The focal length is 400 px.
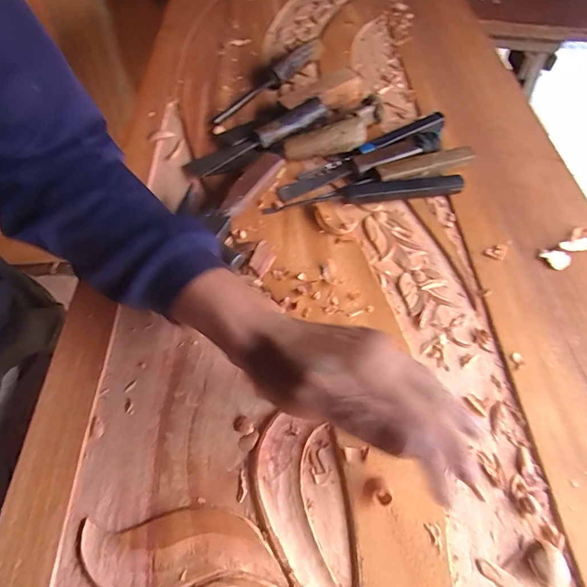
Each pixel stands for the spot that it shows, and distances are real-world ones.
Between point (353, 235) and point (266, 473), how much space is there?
252mm

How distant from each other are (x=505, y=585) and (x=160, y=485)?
0.848 feet

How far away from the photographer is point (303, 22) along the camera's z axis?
2.241ft

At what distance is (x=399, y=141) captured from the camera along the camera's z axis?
49.8 centimetres

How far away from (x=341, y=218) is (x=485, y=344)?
203 millimetres

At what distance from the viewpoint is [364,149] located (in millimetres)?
486

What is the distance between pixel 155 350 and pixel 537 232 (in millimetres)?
434

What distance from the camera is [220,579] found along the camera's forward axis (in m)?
0.285

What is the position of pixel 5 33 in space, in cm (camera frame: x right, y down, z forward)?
(-17.7, -16.1, 24.8)

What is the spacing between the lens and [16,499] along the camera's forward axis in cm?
30.6

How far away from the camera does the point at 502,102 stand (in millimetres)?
572

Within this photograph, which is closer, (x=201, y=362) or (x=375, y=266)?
(x=201, y=362)

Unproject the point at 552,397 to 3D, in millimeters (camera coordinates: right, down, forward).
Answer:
(231, 92, 350)

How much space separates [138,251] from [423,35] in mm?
694

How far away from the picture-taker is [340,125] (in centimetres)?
47.7

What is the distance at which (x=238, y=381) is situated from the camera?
0.360 meters

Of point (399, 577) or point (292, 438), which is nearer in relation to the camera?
point (399, 577)

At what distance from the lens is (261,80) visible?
1.865 feet

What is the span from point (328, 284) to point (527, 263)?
0.224m

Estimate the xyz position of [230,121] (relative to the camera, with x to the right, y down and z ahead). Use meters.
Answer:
(-0.085, -0.233, 0.532)

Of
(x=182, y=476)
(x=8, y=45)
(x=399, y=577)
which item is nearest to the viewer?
(x=8, y=45)

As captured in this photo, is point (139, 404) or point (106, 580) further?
point (139, 404)

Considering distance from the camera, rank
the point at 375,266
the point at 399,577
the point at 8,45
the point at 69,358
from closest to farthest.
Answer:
the point at 8,45
the point at 399,577
the point at 69,358
the point at 375,266
